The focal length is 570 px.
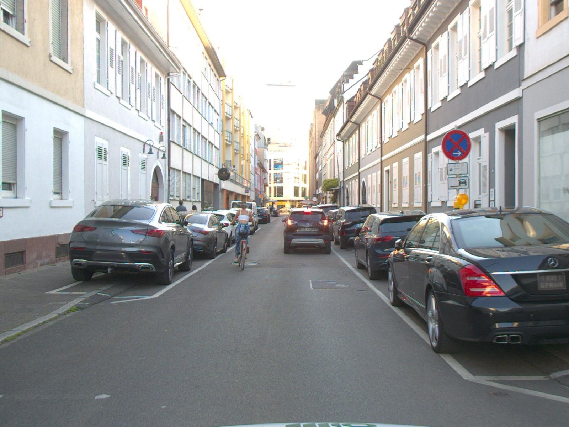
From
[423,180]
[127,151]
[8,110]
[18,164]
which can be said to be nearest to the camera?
[8,110]

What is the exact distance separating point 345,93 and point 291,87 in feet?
104

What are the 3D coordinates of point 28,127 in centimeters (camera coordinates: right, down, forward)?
(-589, -188, 1338)

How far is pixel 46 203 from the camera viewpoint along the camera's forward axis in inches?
568

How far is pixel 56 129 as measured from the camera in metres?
15.0

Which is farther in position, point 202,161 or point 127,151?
point 202,161

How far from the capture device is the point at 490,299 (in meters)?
5.28

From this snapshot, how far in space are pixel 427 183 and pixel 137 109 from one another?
38.8 ft

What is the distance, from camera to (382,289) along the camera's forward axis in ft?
37.3

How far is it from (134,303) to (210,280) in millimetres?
3237

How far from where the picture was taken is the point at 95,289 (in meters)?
11.2

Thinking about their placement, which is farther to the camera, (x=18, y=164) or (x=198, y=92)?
(x=198, y=92)

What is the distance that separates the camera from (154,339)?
707cm

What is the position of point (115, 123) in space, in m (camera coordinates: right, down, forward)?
(-5.83, -2.96, 19.97)

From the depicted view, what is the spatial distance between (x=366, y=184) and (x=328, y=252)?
2141 centimetres

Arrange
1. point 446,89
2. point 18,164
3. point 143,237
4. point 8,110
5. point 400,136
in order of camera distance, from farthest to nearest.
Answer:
1. point 400,136
2. point 446,89
3. point 18,164
4. point 8,110
5. point 143,237

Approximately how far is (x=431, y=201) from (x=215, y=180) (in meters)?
26.9

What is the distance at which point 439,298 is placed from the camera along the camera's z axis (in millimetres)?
6333

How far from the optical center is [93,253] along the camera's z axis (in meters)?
11.3

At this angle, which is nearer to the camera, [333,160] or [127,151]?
[127,151]

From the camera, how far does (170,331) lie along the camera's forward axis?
24.7 feet

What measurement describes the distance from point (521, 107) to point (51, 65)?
11715mm

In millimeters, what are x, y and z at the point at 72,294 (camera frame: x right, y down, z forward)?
(-3857, 1406, 10581)
